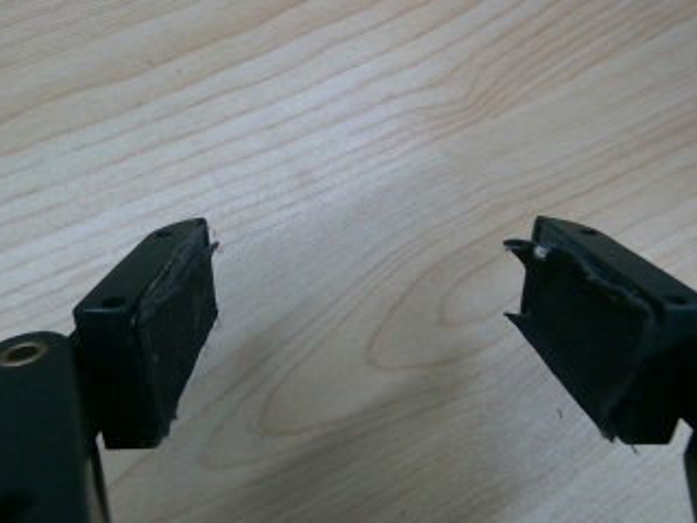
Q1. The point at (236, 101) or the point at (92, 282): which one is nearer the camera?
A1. The point at (92, 282)

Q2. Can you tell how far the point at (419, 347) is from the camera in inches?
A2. 4.7 in

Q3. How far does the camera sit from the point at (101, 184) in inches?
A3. 5.1 in

